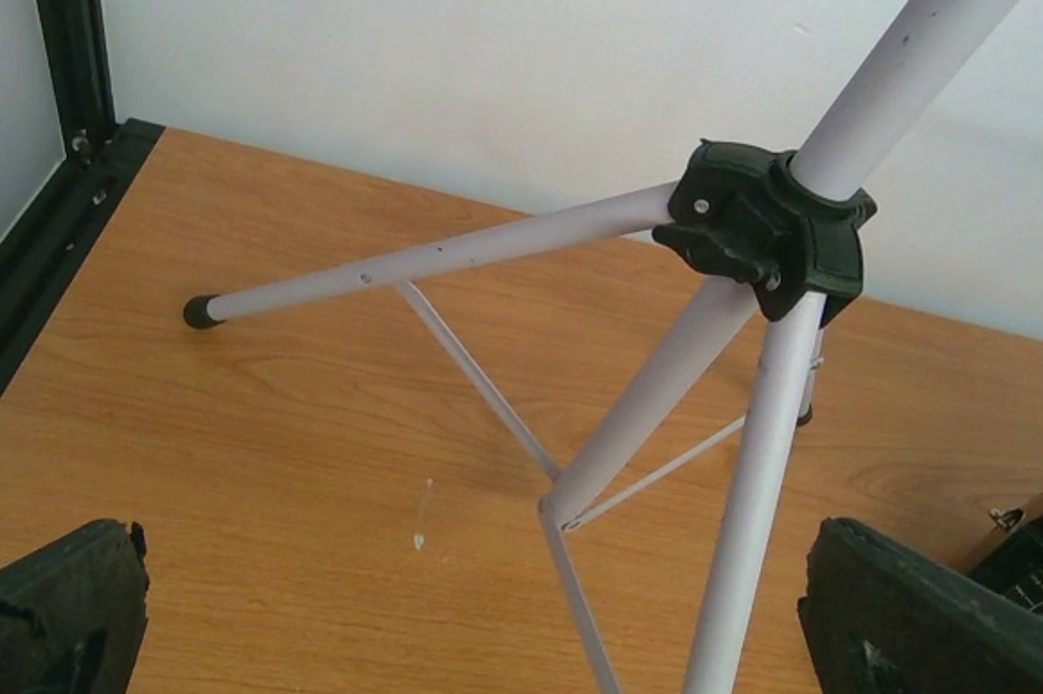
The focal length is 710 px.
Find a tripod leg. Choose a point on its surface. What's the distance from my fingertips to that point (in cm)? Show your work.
Where the fingertips would meet: at (471, 563), depth ≈ 9.5 cm
Tripod leg: at (788, 344), depth ≈ 19.0 cm
Forward = object depth − fingertip depth = 19.0 − 9.5 = 9.5 cm
Right of the fingertips ≈ 8.7 cm
Down from the fingertips ≈ -2.4 cm
Straight-line distance = √(forward² + right² + down²) = √(9.5² + 8.7² + (-2.4)²) = 13.1 cm
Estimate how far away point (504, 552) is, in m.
0.371
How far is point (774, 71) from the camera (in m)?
0.474
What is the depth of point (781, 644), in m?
0.376
